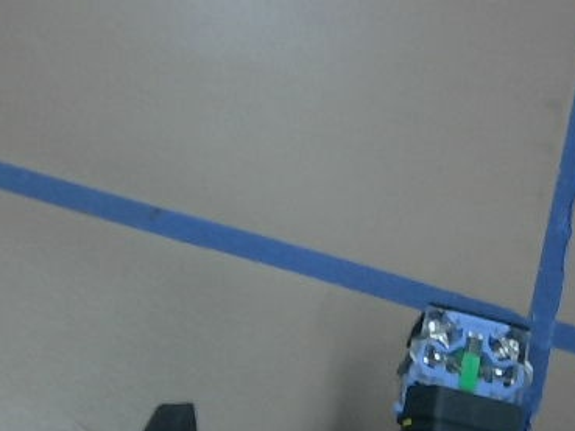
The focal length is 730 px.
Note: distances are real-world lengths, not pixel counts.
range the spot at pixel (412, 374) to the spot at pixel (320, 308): 4.4cm.
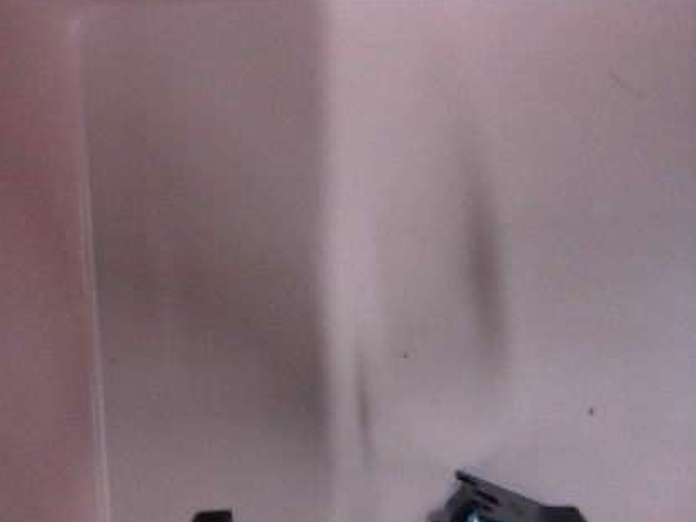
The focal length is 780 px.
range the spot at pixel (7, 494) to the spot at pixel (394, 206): 10.5cm.
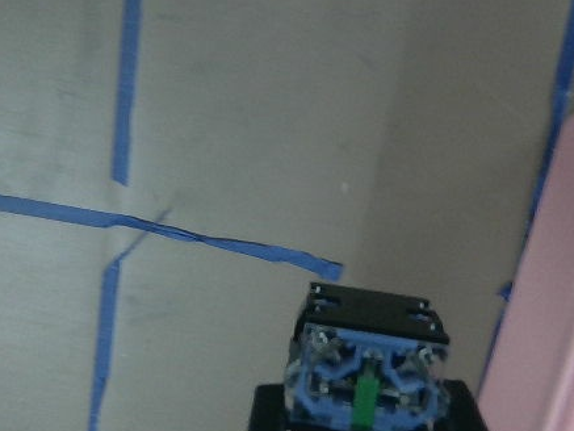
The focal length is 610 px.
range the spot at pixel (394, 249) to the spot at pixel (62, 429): 23.8cm.
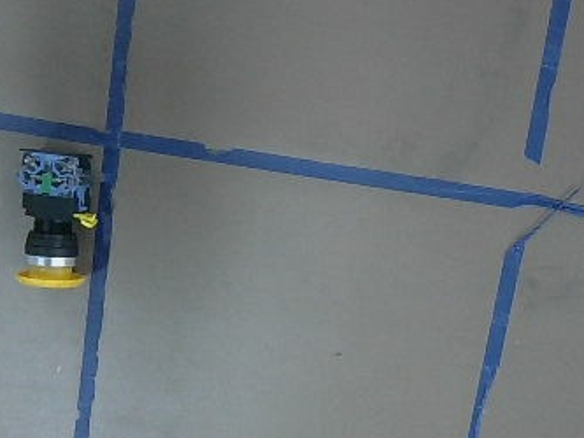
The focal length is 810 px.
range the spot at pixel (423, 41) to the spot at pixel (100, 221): 21.7cm.
